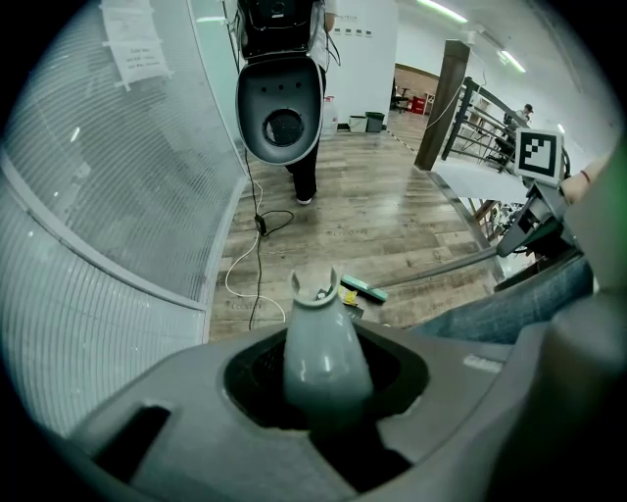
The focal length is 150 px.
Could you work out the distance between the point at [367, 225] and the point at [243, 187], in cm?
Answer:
Approximately 116 cm.
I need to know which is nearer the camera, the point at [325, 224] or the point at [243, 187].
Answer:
The point at [325, 224].
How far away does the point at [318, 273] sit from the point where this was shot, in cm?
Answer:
Approximately 78 cm.
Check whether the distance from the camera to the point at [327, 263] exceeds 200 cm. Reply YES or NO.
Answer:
NO.
